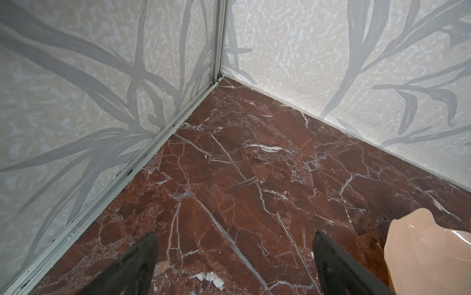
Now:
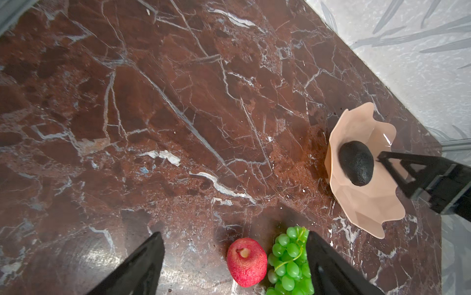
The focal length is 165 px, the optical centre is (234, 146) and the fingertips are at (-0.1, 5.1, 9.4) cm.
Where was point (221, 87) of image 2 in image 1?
[259, 204]
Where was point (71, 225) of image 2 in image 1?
out of view
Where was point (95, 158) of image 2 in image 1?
[156, 281]
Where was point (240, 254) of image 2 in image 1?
out of view
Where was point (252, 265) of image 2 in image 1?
out of view
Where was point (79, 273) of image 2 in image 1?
out of view
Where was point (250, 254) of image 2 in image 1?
out of view
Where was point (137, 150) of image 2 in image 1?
[189, 272]
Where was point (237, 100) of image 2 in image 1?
[274, 215]
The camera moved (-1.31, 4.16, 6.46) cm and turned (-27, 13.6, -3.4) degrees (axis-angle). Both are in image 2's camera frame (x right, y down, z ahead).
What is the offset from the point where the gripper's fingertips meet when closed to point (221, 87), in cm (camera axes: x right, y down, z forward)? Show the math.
In image 1: (259, 204)
Lens distortion: small, but non-square pixels can throw off triangulation
Estimated depth ≈ 29.3 cm
Right of the camera ≈ -2.3 cm
Down from the camera ≈ -9.8 cm
From the fingertips = (right, down, depth) − fingertips = (-2.3, -9.8, 29.3) − (-0.1, 5.1, 9.4) = (-2.2, -14.9, 19.9) cm
Between the fingers? no
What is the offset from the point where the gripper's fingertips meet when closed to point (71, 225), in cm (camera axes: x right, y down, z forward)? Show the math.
In image 1: out of view, so can't triangulate
Estimated depth ≈ 19.3 cm
Right of the camera ≈ -19.0 cm
Down from the camera ≈ 8.5 cm
From the fingertips = (right, down, depth) − fingertips = (-19.0, 8.5, 19.3) − (-0.1, 5.1, 9.4) = (-18.9, 3.4, 9.9) cm
Between the fingers? no
